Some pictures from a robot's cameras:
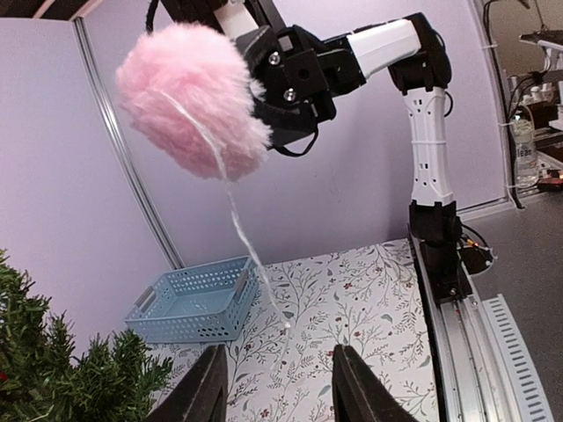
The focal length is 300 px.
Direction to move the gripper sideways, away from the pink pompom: right.
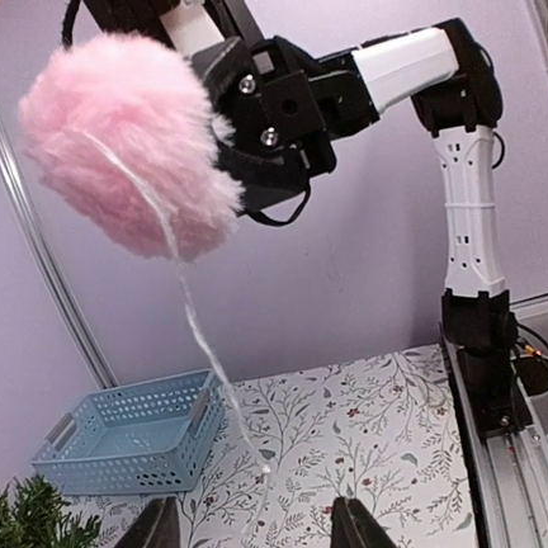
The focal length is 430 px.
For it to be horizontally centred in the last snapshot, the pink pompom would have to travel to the right.
